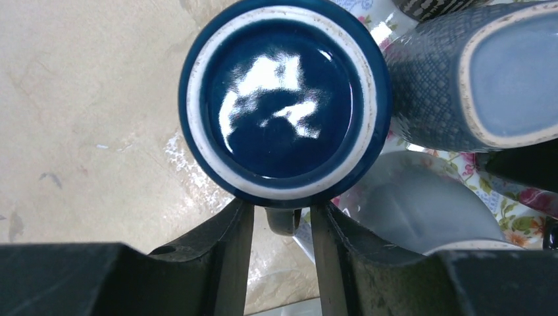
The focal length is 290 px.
Input: Tell me if point 156,153 is farther away than point 286,126. Write 1 for yes and 0 for no.
Output: 1
Input: Work out how much farther point 126,236 lies from the camera than point 206,282 does.
Output: by 6.5 in
Input: Is point 276,121 nearer to the camera than point 311,278, or the other way round?
Output: The closer one is point 276,121.
Input: What depth would a depth sensor at the camera report for point 20,132?
Output: I'd estimate 8.6 in.
